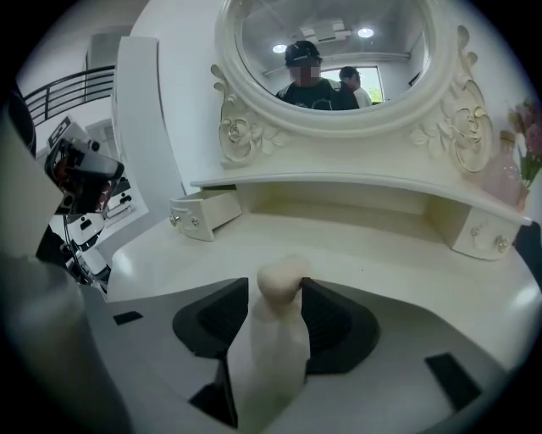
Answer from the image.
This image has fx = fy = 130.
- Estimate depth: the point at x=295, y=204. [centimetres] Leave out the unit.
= 29.5
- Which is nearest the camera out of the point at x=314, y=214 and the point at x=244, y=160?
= point at x=314, y=214
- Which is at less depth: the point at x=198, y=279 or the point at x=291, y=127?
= point at x=198, y=279
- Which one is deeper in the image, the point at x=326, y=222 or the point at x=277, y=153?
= point at x=277, y=153
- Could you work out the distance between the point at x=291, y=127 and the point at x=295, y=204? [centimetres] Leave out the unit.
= 16.8
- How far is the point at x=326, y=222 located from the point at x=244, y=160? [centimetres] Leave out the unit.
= 26.7
